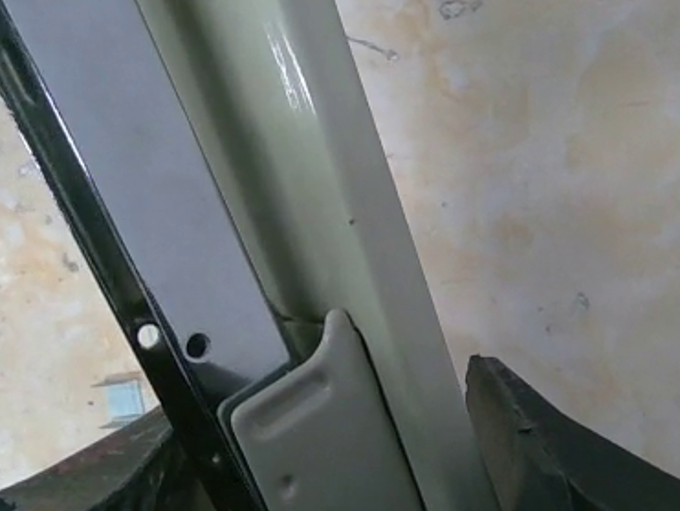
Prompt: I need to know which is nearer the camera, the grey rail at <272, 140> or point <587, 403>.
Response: The grey rail at <272, 140>.

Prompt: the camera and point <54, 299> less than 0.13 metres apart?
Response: No.

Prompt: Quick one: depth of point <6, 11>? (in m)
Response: 0.079 metres.

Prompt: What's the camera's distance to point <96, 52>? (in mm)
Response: 83 millimetres.

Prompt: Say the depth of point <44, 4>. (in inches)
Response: 3.2 inches.

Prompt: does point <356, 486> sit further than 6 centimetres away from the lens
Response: Yes.

